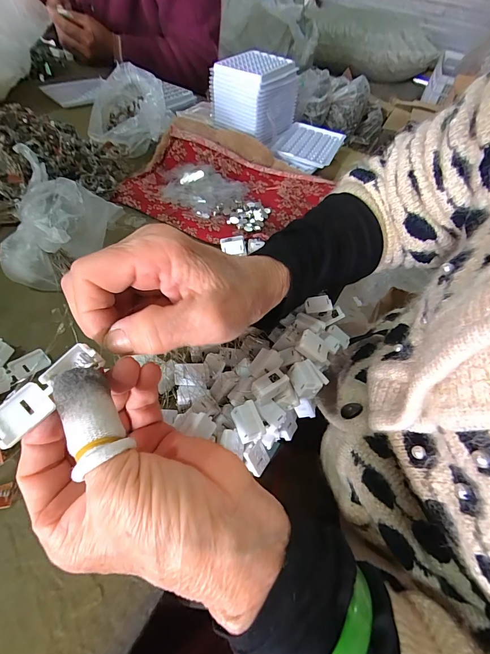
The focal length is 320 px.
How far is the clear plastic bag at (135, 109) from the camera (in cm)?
49.7
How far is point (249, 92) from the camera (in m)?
0.493
